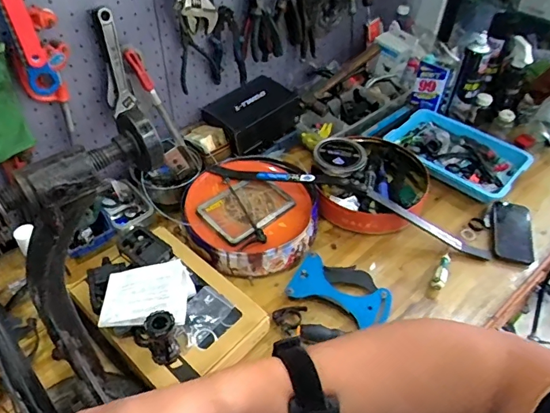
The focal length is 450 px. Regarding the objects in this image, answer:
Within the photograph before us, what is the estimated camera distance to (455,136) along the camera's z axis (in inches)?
49.84

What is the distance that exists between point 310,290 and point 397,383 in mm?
551

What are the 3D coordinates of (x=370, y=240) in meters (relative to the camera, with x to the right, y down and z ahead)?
(0.215, 0.076, 1.018)

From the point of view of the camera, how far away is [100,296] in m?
0.796

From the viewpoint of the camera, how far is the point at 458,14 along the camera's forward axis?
1.340 metres

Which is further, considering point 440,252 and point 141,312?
point 440,252

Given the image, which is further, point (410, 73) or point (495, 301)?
point (410, 73)

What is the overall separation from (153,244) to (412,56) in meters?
0.944

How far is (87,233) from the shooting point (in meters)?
0.918

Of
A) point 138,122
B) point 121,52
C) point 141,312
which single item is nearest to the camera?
point 138,122

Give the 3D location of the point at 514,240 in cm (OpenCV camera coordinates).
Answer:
(53.6, 7.6, 102.5)

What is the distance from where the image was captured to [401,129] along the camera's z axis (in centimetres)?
126.4

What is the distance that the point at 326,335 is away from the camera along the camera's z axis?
0.817 m

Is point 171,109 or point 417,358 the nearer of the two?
point 417,358

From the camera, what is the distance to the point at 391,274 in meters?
0.970

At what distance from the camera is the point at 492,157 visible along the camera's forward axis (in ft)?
4.082

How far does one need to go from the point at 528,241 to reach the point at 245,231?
2.113ft

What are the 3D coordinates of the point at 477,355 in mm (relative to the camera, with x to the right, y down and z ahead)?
(149, 110, 336)

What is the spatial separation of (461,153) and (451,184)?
0.128m

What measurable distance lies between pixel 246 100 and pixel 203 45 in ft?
0.543

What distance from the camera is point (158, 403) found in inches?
11.24

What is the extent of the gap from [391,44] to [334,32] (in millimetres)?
204

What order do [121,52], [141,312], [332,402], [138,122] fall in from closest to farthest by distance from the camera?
[332,402], [138,122], [141,312], [121,52]
